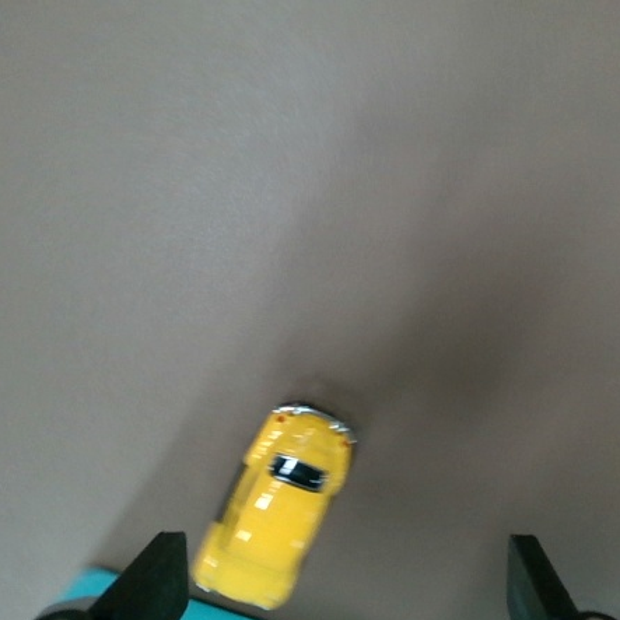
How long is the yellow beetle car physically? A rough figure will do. About 10 centimetres.
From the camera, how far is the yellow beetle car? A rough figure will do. About 25 centimetres.
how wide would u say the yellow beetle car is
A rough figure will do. About 4 centimetres.
